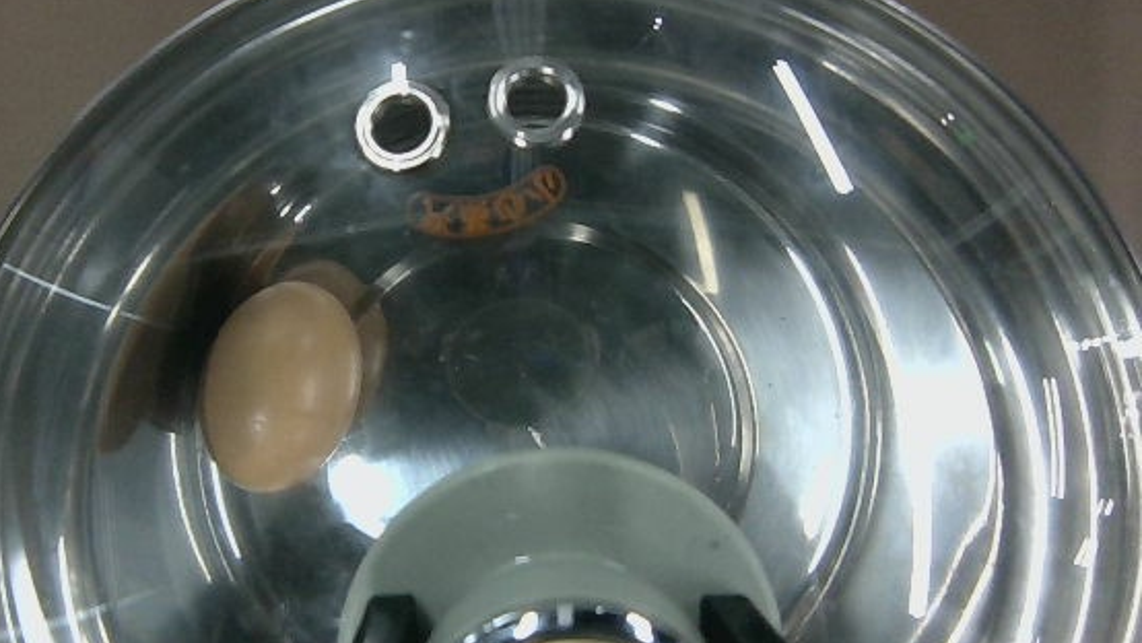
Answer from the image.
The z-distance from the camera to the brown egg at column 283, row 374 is 25 cm.
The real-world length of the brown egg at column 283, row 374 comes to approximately 6 cm.
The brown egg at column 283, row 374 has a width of 4 cm.
